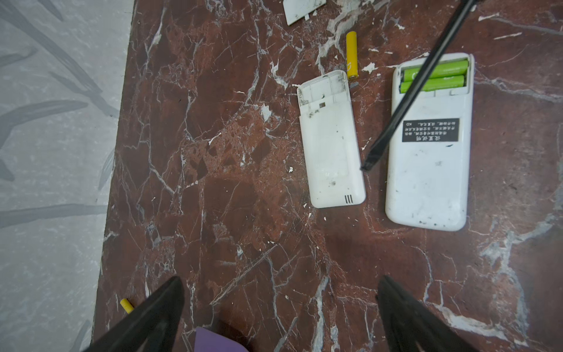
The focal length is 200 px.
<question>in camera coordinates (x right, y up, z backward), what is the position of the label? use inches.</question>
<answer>(4.8, 1.3, -6.3)</answer>
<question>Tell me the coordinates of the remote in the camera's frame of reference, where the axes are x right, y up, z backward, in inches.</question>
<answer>(4.6, -0.2, -6.3)</answer>
